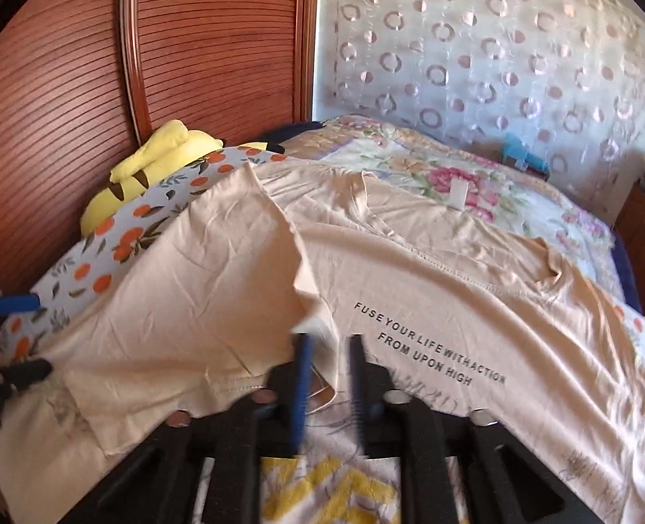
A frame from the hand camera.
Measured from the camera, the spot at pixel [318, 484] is 0.100 m away.
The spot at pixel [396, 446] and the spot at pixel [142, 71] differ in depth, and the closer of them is the spot at pixel [396, 446].
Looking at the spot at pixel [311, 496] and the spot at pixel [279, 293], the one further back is the spot at pixel [279, 293].
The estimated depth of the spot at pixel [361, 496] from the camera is 0.095 m.
